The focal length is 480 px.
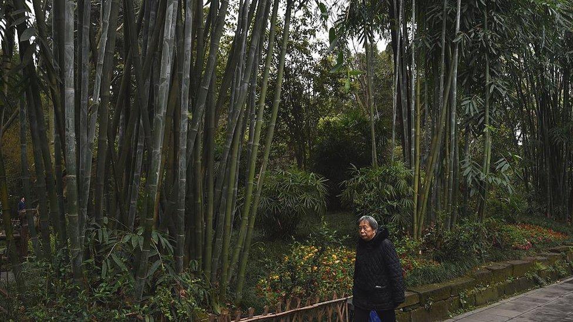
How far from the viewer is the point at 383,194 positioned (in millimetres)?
4809

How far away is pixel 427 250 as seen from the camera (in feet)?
15.8

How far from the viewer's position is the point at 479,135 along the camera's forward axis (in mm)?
5574

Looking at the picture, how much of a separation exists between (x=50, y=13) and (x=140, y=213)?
258cm

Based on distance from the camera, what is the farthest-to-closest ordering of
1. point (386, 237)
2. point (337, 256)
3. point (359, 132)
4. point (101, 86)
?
point (359, 132), point (337, 256), point (386, 237), point (101, 86)

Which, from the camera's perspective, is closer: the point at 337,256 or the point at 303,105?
the point at 337,256

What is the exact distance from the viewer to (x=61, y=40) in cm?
236

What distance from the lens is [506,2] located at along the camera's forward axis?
207 inches

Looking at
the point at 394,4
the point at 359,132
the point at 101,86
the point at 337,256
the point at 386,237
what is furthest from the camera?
the point at 359,132

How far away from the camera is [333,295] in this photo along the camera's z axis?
3057mm

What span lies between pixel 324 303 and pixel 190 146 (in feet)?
4.18

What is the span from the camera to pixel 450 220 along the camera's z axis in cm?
514

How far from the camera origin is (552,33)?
20.3ft

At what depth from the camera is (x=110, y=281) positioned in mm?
2359

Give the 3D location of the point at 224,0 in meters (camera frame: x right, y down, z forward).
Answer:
(-0.33, -0.84, 2.54)

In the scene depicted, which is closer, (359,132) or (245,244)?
(245,244)

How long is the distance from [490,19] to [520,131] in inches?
203

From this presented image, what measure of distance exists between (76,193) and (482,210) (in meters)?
4.66

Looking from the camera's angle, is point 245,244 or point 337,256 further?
point 337,256

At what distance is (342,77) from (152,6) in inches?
268

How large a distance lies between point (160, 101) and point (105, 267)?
0.79 meters

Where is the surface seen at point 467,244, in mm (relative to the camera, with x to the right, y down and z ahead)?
(1786, 822, 4758)

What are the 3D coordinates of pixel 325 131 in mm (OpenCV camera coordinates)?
(656, -503, 8102)
